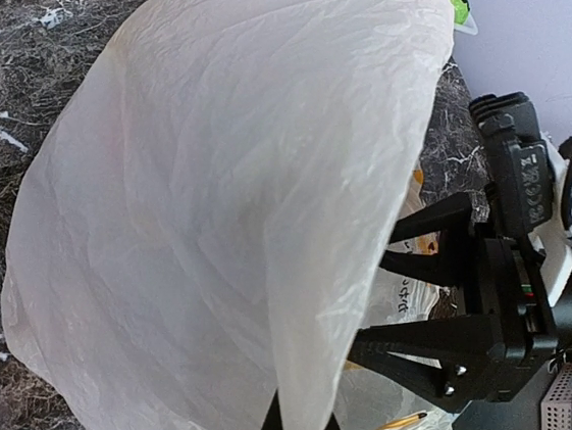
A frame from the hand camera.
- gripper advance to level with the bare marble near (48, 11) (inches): 9.3
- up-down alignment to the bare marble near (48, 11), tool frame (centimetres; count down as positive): -15.5
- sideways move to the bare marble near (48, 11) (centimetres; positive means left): 24.1
